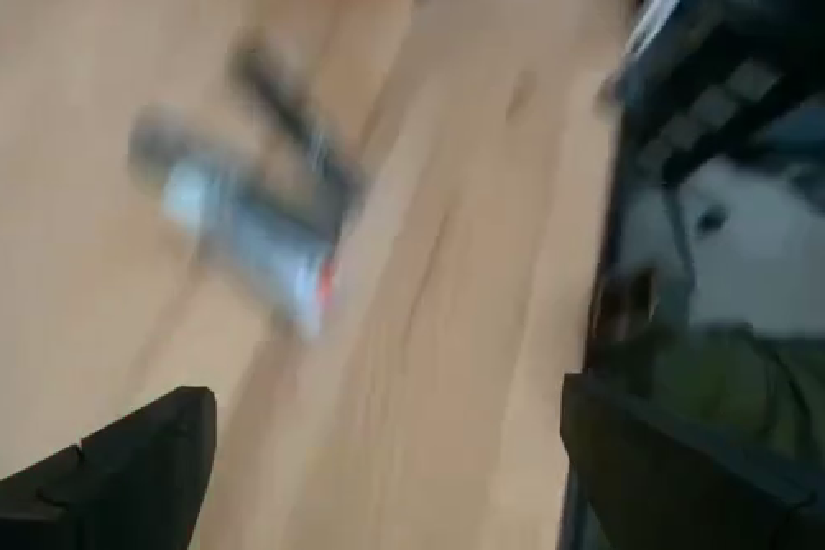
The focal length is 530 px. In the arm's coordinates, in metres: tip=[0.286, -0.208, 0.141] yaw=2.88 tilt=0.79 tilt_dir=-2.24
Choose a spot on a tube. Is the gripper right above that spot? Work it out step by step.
Tube: at (244, 238)
Where the gripper would land: (235, 455)
Offset right in the picture ≈ -0.002 m
Offset up in the picture ≈ 0.113 m
Picture right, in the arm's axes = (cos(yaw), sin(yaw)) = (cos(2.88), sin(2.88)) = (-0.966, 0.259)
Picture up, in the arm's axes = (-sin(yaw), cos(yaw)) = (-0.259, -0.966)
Move = offset right × picture right + offset up × picture up = -0.002 × (-0.966, 0.259) + 0.113 × (-0.259, -0.966) = (-0.027, -0.110) m
Goal = tip + move = (0.286, -0.208) + (-0.027, -0.110) = (0.259, -0.318) m
Distance to move = √((-0.027)² + (-0.110)²) = 0.113 m
Lined up (within 0.02 m)? 0.113 ≥ 0.02, so no
